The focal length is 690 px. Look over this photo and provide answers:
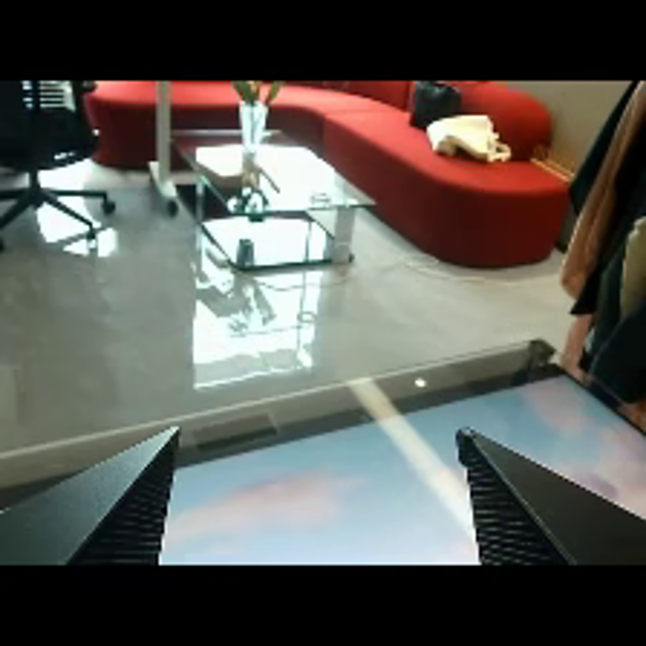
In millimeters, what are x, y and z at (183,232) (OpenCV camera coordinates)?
(-507, -442, 2975)

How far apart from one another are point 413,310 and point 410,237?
0.62 m

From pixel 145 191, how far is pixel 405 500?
271.0 centimetres

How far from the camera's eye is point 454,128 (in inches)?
121.38

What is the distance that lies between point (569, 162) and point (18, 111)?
2.27 meters

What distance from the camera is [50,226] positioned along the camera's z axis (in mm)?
2894

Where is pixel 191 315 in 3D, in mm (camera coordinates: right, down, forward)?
(-378, -67, 2394)

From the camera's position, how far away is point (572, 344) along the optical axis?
125.3cm

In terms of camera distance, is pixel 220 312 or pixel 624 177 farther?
pixel 220 312

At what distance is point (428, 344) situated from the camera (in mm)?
2380

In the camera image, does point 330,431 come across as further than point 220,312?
No

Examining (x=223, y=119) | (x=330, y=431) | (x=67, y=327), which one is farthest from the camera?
(x=223, y=119)

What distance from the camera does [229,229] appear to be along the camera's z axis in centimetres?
294.9

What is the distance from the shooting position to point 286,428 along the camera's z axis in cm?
101.7

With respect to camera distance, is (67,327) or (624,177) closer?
(624,177)

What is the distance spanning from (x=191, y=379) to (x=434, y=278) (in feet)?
3.96

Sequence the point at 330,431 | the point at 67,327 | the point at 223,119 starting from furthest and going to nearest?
the point at 223,119 → the point at 67,327 → the point at 330,431

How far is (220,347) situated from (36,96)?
1183mm

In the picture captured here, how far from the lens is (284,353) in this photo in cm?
224.7

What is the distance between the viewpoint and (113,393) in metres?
1.99

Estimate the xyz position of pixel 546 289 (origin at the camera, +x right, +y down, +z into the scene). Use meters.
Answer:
(0.989, -0.183, 2.795)

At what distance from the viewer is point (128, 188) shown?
3.32 metres

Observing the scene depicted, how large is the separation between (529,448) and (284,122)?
2.87m
